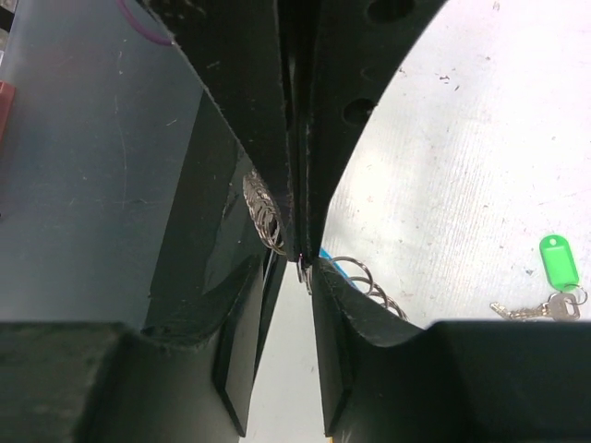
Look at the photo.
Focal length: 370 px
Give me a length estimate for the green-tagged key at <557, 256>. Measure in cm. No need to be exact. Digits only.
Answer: 5
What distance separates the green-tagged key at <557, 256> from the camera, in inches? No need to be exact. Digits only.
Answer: 12
